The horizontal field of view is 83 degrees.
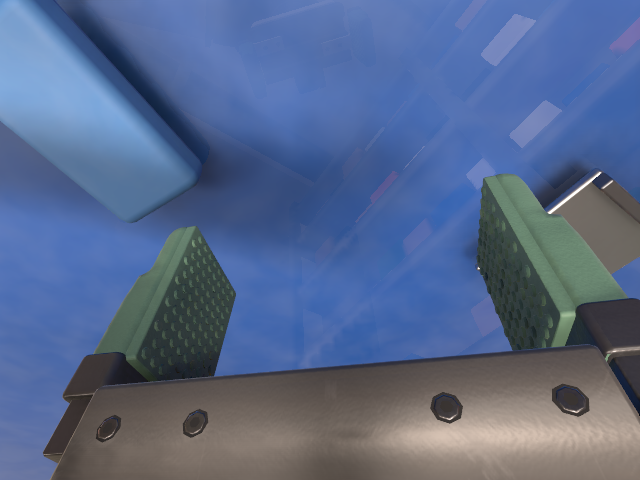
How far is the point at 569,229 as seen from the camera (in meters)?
0.087

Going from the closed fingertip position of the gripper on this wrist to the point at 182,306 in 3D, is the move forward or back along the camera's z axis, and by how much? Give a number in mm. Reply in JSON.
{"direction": "back", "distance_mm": 20}

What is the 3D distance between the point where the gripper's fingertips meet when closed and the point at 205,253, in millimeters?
49

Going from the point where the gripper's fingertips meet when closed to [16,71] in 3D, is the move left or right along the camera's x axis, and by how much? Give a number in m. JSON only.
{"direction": "left", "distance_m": 0.155}

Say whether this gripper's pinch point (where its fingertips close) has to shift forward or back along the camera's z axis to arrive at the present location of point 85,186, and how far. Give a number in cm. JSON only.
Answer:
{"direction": "forward", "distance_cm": 8.8}

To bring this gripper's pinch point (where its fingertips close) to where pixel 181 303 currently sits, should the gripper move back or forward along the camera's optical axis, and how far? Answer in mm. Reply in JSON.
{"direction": "back", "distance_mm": 20}

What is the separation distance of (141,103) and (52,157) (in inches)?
2.33

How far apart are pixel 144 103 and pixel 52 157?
0.197 feet

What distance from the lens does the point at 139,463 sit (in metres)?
0.062

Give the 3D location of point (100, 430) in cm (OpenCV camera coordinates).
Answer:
(-4.1, 3.5, 6.8)

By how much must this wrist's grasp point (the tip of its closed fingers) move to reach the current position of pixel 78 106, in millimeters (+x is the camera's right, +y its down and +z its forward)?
(-133, -71, 57)

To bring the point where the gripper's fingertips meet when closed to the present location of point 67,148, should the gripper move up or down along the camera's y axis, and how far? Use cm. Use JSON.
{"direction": "up", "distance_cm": 5.3}

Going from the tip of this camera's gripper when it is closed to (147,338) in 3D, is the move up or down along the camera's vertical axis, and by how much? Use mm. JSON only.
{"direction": "down", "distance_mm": 24}

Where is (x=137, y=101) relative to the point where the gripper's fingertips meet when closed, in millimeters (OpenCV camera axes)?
(-109, -78, 71)

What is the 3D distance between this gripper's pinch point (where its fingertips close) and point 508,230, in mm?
56

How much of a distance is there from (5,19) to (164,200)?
10.8 centimetres

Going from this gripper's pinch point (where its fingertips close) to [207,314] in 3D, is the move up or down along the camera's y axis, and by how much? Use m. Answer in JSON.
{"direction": "down", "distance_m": 0.024}

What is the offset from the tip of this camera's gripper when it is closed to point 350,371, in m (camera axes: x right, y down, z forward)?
(-0.002, 0.022, -0.066)

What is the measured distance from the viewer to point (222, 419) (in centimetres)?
6.4

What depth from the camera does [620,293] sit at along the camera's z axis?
72 mm
